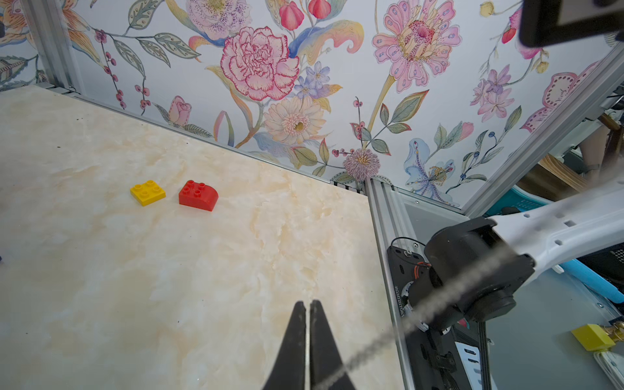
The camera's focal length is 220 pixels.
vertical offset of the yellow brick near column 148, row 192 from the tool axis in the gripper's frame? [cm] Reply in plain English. It's 5.5 centimeters down in the gripper's frame.
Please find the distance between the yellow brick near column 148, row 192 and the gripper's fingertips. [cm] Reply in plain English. Looks like 31.6 centimeters.
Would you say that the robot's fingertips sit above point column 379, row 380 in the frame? Yes.
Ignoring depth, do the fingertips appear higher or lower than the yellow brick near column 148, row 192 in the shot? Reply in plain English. The fingertips are lower in the shot.
